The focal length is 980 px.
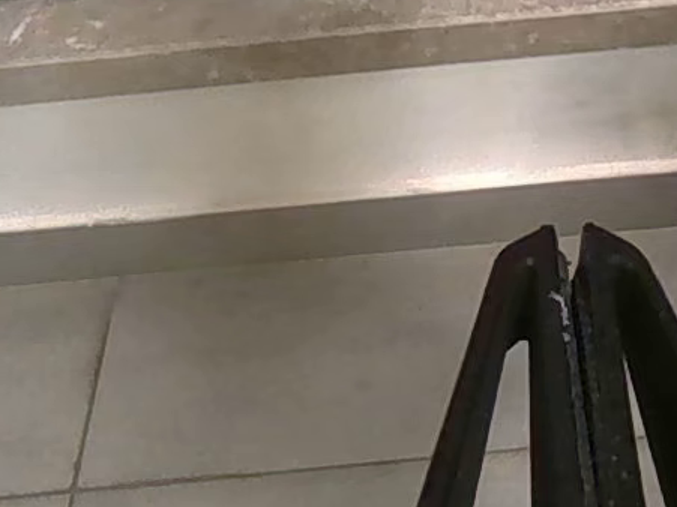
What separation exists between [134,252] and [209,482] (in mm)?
263

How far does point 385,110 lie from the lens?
2.825 feet

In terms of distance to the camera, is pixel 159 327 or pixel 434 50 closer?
pixel 434 50

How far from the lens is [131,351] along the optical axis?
3.082ft

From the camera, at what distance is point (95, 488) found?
0.843m

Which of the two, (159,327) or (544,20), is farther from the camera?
(159,327)

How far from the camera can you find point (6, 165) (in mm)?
935

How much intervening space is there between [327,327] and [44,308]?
28.4 cm

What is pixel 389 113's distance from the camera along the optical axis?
34.01 inches

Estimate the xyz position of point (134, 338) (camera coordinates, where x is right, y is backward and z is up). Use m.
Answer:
(-0.184, -0.951, -0.079)

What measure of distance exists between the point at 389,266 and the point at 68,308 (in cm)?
31.2

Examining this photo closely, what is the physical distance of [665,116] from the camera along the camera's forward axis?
0.851 meters

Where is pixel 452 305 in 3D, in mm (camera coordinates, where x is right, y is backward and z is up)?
(109, -901, -47)

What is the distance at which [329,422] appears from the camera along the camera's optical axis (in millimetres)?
842

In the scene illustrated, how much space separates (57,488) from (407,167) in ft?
1.337

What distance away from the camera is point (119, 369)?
0.928 m

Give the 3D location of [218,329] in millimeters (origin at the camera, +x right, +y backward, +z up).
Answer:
(-106, -937, -70)

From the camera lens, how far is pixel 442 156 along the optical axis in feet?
2.951

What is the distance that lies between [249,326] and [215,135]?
177 millimetres

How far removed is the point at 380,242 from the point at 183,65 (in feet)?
0.872
